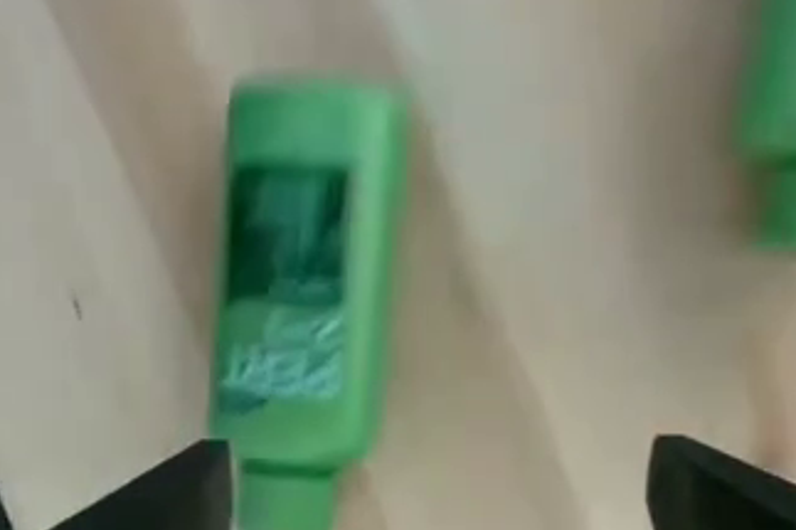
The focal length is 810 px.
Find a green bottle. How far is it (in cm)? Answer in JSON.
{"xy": [319, 129], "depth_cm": 16.5}
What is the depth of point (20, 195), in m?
0.207
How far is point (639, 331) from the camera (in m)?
0.180
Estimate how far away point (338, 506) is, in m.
0.197
